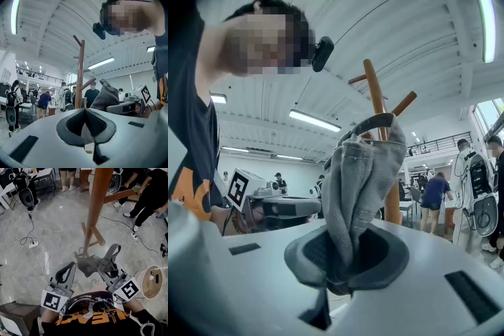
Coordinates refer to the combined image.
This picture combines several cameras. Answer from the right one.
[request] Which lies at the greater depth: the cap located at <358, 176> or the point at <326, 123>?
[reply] the point at <326, 123>
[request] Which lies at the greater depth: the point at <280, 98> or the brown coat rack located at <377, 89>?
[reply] the point at <280, 98>
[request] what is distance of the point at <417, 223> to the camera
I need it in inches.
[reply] 65.4 inches
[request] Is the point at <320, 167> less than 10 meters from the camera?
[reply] yes
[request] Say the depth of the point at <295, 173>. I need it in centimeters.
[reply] 428.3 centimeters
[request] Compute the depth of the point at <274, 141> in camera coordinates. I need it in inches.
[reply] 139.9 inches
